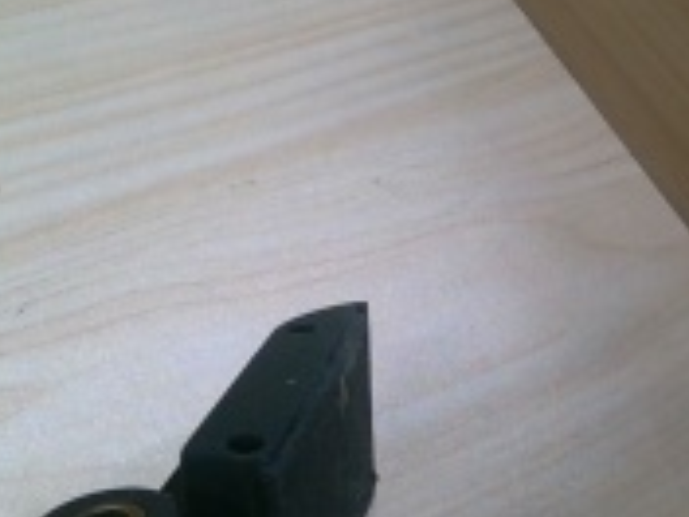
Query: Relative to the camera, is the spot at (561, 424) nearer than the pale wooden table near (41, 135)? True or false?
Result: True.
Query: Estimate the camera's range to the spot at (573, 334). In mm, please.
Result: 143 millimetres.
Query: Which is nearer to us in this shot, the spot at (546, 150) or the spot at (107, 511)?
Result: The spot at (107, 511).
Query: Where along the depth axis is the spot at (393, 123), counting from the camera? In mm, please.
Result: 172 millimetres.
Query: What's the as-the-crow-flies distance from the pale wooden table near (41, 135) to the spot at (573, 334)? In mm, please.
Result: 107 millimetres.
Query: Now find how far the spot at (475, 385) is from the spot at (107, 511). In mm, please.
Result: 79 millimetres.
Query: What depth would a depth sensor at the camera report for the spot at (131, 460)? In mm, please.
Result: 138 millimetres.
